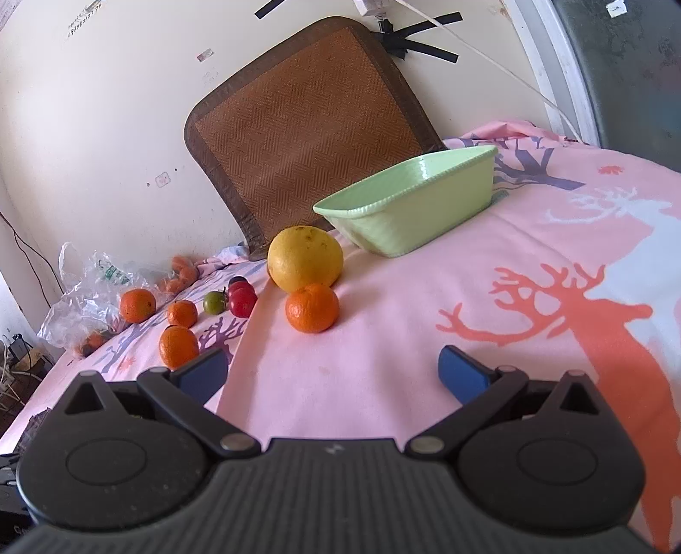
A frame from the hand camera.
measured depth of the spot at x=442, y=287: 207 millimeters
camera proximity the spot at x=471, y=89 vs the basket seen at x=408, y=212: The basket seen at x=408, y=212
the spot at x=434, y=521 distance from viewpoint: 37 millimeters
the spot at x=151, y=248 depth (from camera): 624 millimeters
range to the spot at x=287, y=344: 228 millimeters
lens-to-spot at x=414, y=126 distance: 481 millimeters
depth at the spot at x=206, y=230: 606 millimeters
